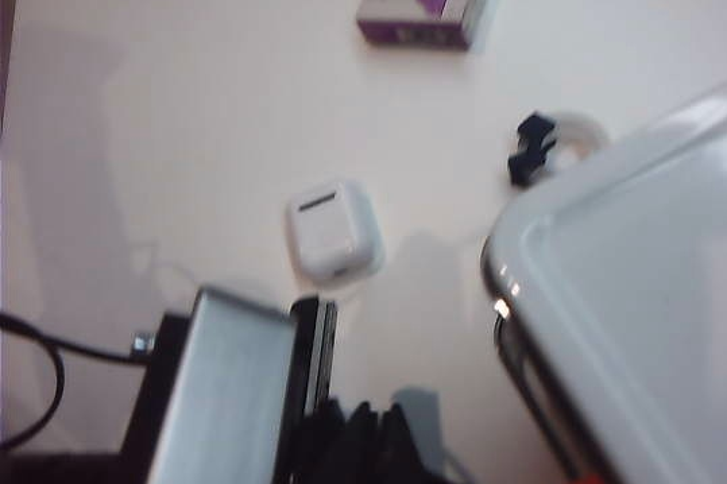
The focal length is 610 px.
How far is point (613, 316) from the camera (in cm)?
13.0
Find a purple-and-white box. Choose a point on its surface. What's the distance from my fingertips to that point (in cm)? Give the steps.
Where the fingertips would meet: pixel (382, 429), depth ~ 9.6 cm
Purple-and-white box: pixel (414, 3), depth ~ 39.1 cm
Ahead = object depth - fingertip depth = 39.1 - 9.6 = 29.5 cm
Right of the fingertips ~ -0.7 cm
Down from the fingertips ~ -15.7 cm
Distance = sqrt(ahead**2 + right**2 + down**2) = sqrt(29.5**2 + (-0.7)**2 + (-15.7)**2) = 33.4 cm
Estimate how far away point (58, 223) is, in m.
0.404
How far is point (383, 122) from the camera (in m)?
0.383
